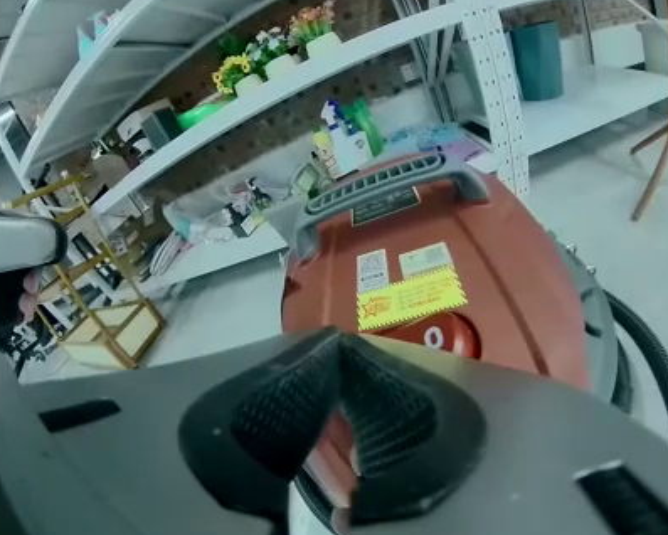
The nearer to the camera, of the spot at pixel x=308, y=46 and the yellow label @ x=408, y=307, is the yellow label @ x=408, y=307.
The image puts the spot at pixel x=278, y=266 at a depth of 1063 mm.
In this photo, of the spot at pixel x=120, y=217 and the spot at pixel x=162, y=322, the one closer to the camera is the spot at pixel x=162, y=322.
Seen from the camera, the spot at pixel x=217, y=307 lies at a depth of 1047 mm.
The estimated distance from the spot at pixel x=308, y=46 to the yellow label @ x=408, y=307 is 888 mm.
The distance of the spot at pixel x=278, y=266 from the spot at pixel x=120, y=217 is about 1340 mm.
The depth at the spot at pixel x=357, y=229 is 205 mm.
